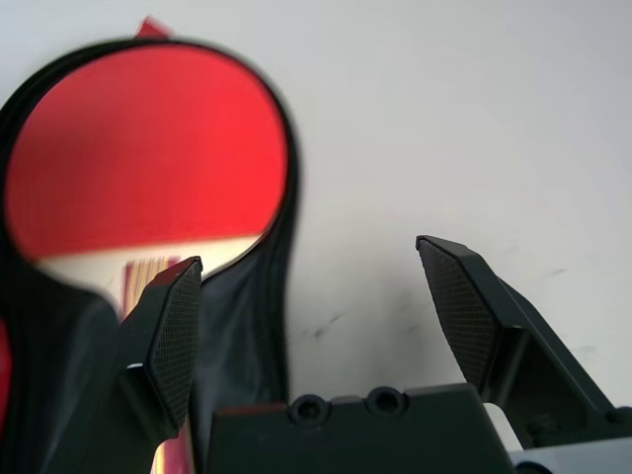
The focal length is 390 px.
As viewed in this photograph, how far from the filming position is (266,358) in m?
0.200

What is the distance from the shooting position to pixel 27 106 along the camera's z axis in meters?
0.230

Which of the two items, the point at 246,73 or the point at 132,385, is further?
the point at 246,73

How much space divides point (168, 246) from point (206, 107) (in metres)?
0.093

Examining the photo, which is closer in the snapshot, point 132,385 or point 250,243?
point 132,385

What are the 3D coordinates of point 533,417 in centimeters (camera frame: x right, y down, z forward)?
(4.7, 3.8, 8.0)

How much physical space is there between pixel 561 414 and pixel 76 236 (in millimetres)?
220

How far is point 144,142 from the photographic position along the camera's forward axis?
8.97 inches

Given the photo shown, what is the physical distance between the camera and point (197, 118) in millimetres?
238

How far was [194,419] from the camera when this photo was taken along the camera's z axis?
0.184 m

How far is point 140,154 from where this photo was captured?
0.225 metres

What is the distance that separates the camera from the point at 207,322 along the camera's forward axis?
0.201 meters

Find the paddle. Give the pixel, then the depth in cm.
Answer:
(149, 149), 22.7 cm

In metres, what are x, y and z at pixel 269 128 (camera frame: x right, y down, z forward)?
(-0.026, -0.068, 0.245)

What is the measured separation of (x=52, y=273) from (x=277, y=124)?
0.152 meters

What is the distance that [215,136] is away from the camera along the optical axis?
0.236m

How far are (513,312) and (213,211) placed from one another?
0.169 meters

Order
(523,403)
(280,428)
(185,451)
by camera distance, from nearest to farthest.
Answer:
1. (280,428)
2. (523,403)
3. (185,451)
